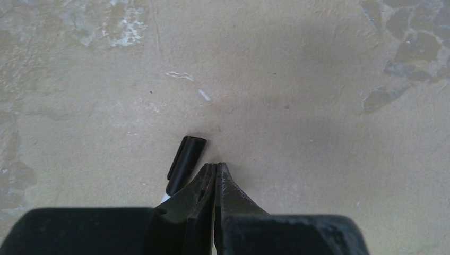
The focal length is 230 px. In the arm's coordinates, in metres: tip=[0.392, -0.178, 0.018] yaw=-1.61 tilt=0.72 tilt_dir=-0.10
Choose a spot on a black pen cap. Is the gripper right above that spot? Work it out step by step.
Black pen cap: at (192, 144)
Where the gripper would land: (216, 164)
Offset right in the picture ≈ -0.016 m
Offset up in the picture ≈ 0.015 m
Picture right, in the arm's axes = (cos(yaw), sin(yaw)) = (cos(-1.61), sin(-1.61)) = (-0.039, -0.999)
Picture up, in the arm's axes = (-sin(yaw), cos(yaw)) = (0.999, -0.039)
Move = offset right × picture right + offset up × picture up = -0.016 × (-0.039, -0.999) + 0.015 × (0.999, -0.039) = (0.016, 0.015) m
New position = tip + move = (0.392, -0.178) + (0.016, 0.015) = (0.408, -0.163) m
Length of the move = √(0.016² + 0.015²) = 0.022 m
Lined up (within 0.02 m)? 0.022 ≥ 0.02, so no
